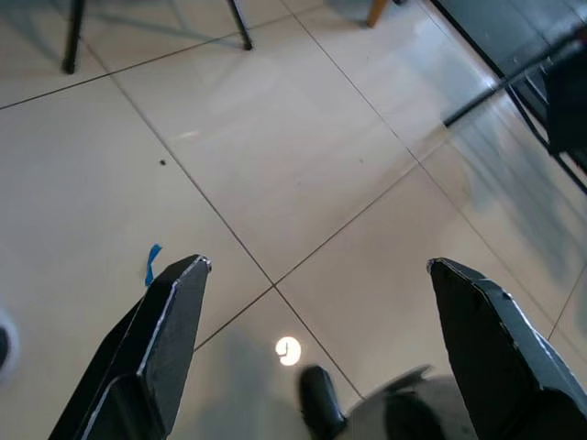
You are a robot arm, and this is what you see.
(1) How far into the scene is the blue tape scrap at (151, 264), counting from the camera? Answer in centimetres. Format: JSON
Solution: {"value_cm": 76.2}
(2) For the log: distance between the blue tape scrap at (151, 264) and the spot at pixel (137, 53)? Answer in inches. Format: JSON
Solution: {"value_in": 21.9}
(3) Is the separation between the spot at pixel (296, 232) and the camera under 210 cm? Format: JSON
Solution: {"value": true}
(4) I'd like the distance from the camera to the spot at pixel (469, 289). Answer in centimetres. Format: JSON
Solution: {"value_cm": 9.0}
